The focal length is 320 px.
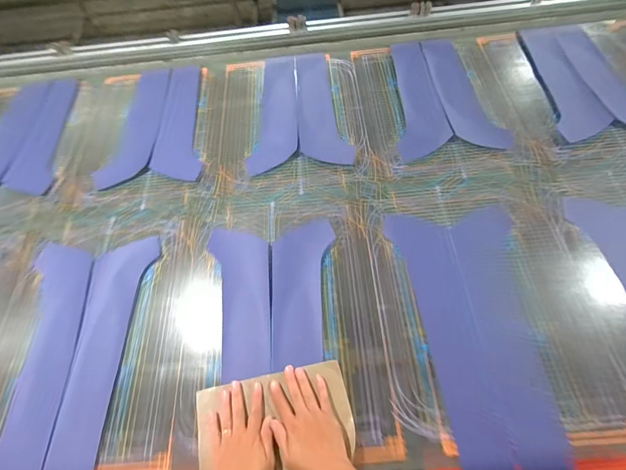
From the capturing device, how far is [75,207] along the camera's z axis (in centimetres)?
82.5

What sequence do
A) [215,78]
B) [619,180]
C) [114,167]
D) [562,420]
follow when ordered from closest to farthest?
1. [562,420]
2. [619,180]
3. [114,167]
4. [215,78]

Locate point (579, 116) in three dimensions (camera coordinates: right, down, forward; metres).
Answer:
(0.697, -0.311, 0.840)

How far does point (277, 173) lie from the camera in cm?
82.6

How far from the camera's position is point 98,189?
840 mm

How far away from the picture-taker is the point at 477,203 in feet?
2.436

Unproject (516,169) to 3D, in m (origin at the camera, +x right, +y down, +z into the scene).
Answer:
(0.494, -0.159, 0.779)

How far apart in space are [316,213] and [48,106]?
0.998 metres

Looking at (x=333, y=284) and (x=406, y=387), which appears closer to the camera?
(x=406, y=387)

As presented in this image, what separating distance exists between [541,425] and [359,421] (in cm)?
29.7

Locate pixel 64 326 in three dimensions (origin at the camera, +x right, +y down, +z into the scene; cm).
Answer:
(-51.7, 19.0, 66.6)

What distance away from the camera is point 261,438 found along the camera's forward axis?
0.534 metres

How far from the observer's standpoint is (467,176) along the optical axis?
30.58 inches

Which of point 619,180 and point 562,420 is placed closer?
point 562,420

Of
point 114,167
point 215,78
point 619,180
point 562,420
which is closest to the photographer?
point 562,420

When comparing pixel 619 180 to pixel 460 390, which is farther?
pixel 619 180

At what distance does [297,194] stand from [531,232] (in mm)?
532

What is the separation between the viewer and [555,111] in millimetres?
855

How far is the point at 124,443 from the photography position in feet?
1.854

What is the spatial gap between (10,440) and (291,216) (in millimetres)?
666

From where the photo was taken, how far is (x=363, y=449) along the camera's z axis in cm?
53.8

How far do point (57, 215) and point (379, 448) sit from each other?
2.967 feet

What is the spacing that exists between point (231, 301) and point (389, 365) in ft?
1.102
